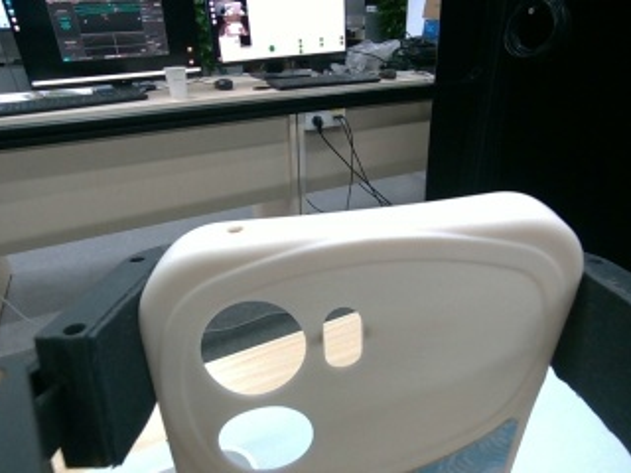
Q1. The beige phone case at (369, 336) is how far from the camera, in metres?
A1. Maybe 0.080 m.

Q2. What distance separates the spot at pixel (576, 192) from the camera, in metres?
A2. I'd say 1.200 m.

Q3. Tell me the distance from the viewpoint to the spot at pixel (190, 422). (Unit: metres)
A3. Roughly 0.082 m from the viewpoint.

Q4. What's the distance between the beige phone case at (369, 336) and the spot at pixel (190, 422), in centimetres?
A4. Looks like 3.8 cm.

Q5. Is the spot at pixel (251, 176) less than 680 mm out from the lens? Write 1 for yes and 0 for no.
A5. 0

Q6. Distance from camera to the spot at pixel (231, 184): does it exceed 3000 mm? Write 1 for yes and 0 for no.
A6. 0

